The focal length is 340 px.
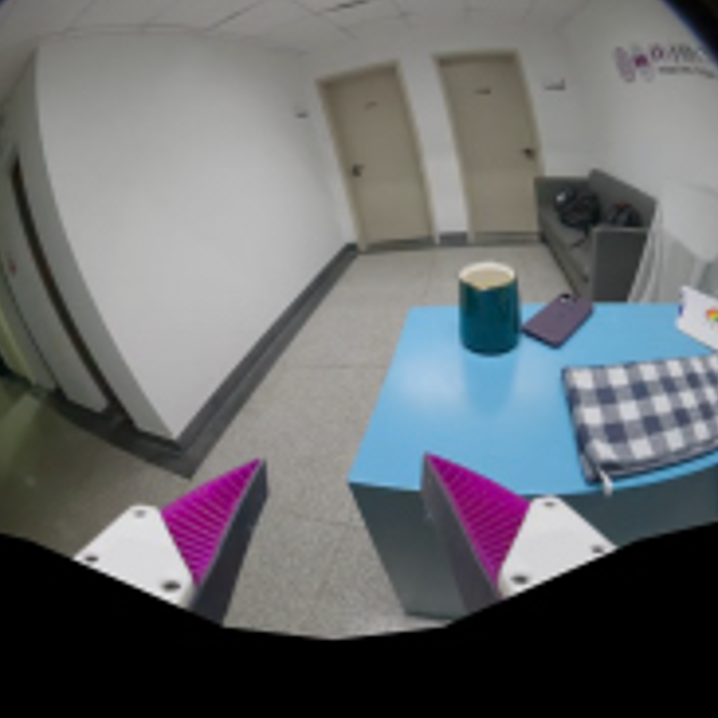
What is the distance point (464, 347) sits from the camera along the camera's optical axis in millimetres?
545

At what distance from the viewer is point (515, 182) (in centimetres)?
303.6

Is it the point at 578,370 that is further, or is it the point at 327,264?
the point at 327,264

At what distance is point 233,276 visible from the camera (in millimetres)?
2122

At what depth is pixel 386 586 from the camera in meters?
1.01

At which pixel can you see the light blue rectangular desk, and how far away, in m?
[445,421], 0.433 m

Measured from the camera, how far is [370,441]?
43.2 centimetres

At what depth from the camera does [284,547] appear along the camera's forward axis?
1.20 metres

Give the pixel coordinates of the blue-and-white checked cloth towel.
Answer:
[657,410]

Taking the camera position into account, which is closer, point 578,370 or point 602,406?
point 602,406

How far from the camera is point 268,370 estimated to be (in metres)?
2.29

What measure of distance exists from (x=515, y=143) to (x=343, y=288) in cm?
243.5

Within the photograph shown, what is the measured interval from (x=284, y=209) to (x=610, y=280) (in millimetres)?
2518

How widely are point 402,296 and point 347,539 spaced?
2.00 metres

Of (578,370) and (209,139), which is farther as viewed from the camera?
(209,139)

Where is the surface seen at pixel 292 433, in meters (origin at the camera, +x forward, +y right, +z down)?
(1.748, -0.343, 0.394)

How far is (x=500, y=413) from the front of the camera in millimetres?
418

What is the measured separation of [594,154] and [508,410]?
375.5cm

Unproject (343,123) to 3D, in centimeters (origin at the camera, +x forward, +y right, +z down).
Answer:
(317.4, -13.2, -260.5)
